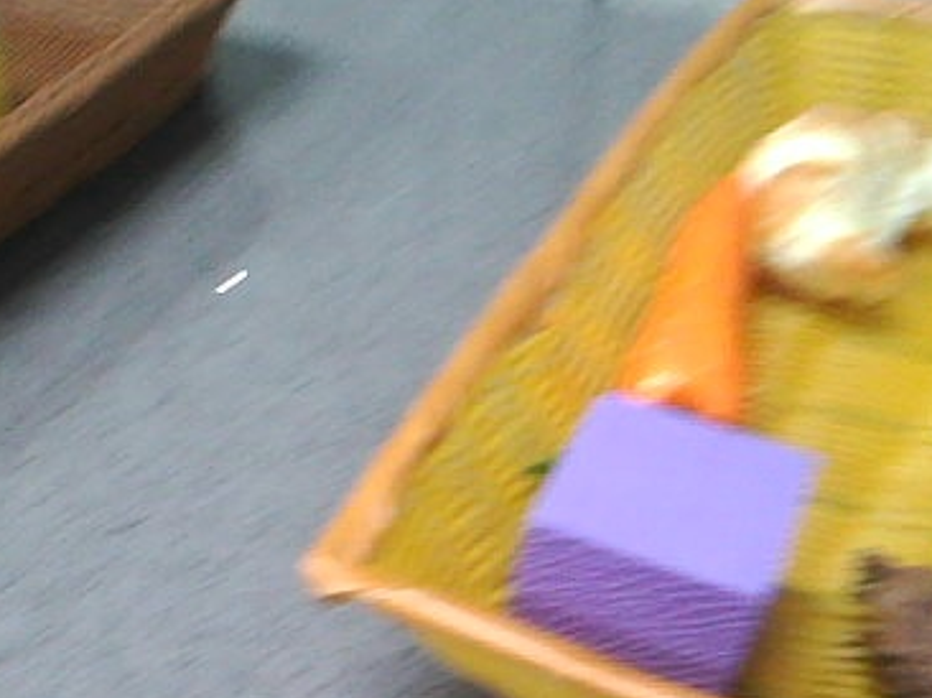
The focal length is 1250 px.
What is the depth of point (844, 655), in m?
0.360
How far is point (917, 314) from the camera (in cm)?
47.7
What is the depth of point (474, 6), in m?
0.726
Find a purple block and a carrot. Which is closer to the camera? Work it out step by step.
Purple block: at (665, 515), depth ≈ 31.3 cm
Carrot: at (683, 363), depth ≈ 40.5 cm
Comparison: 31.3 < 40.5
Closer: purple block
